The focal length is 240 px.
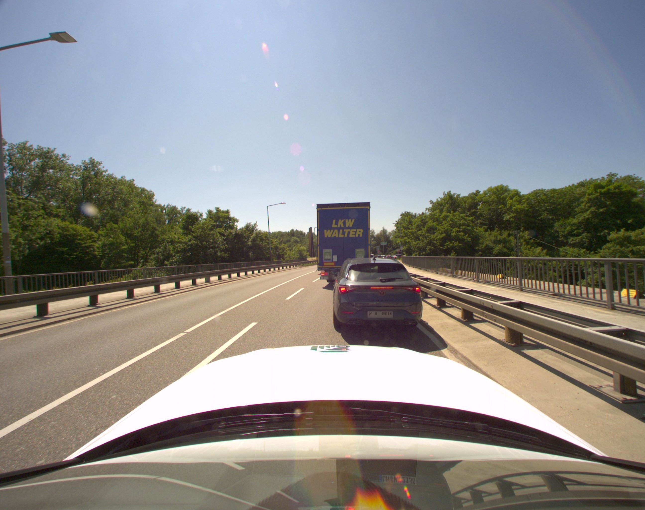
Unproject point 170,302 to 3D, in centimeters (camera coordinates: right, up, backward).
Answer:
(-557, -170, -858)

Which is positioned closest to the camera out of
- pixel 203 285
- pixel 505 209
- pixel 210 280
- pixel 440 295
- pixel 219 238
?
pixel 440 295

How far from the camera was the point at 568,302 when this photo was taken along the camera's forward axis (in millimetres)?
5446

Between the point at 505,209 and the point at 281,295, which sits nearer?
the point at 281,295

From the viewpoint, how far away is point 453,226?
159ft

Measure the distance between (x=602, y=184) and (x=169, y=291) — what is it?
71.9 metres

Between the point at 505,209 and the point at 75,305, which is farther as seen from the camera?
the point at 505,209

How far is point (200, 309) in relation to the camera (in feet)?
23.5

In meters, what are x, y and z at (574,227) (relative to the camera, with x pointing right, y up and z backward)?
(49.82, 5.17, -48.66)

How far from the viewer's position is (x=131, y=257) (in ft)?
121

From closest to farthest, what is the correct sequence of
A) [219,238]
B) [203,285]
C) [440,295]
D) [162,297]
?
1. [440,295]
2. [162,297]
3. [203,285]
4. [219,238]

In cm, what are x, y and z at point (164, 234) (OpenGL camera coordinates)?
(-2712, 309, -4019)

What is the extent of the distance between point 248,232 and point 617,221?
64.2m

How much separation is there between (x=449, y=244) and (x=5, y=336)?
45704mm

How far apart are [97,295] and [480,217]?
66861mm

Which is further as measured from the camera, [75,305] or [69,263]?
[69,263]

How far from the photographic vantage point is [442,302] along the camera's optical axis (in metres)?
6.25

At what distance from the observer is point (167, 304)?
27.1 feet

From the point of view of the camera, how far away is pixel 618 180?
174 feet

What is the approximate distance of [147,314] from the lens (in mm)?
6697

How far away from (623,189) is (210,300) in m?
70.4

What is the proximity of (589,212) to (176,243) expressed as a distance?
234 ft

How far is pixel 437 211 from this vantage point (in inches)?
2418
